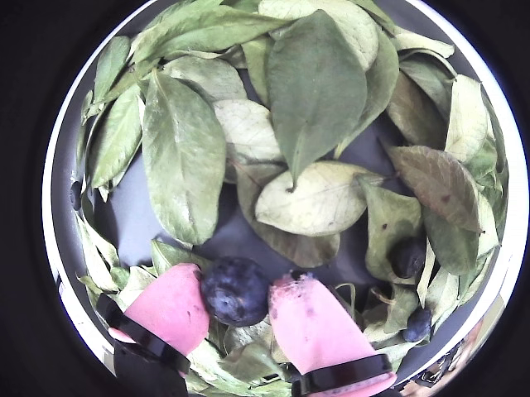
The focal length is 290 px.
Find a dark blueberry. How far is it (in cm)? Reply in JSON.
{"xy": [407, 252], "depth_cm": 10.3}
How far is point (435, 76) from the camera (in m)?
0.106
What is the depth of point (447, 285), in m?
0.107
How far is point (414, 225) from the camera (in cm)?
10.2
